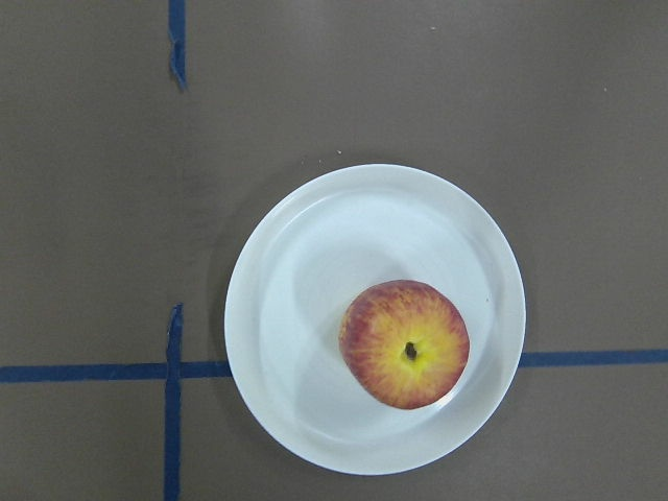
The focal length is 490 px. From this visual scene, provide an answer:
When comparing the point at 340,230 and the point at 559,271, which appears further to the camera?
the point at 559,271

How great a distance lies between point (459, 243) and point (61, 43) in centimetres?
26.9

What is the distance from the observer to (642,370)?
0.34 m

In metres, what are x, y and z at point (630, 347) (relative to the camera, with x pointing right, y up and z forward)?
(0.204, -0.065, 0.334)

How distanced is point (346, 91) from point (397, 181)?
0.220 feet

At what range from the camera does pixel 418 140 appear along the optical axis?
0.31 meters

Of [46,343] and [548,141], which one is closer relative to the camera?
[46,343]

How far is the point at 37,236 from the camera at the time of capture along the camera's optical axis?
0.928 ft

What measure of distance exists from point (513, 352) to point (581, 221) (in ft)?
0.34

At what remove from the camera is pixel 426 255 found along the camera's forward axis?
0.31m

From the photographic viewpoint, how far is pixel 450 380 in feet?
0.83

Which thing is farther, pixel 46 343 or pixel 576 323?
pixel 576 323

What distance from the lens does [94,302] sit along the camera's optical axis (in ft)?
0.94

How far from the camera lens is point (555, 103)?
12.91 inches

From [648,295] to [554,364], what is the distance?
8.4cm

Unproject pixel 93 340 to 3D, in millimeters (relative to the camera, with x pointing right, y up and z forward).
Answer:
(-143, -52, 287)

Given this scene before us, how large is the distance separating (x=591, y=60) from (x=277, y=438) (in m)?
0.32

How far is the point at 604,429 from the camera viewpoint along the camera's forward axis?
330 millimetres

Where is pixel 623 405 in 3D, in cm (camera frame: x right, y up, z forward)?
(19.8, -10.5, 33.2)

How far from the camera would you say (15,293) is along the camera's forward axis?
0.28m

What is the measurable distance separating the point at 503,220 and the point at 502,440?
0.14 meters
